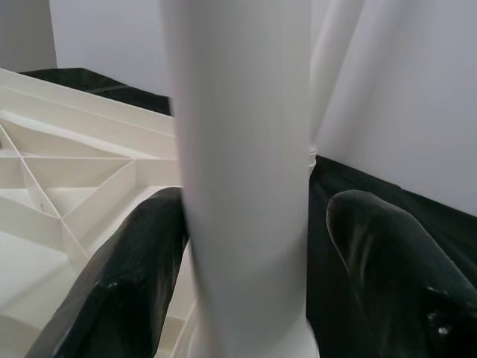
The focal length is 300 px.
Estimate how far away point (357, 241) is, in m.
0.075
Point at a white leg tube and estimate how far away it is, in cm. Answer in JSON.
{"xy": [239, 54], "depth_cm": 6.1}
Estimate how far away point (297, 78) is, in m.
0.069
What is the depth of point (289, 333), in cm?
8.9
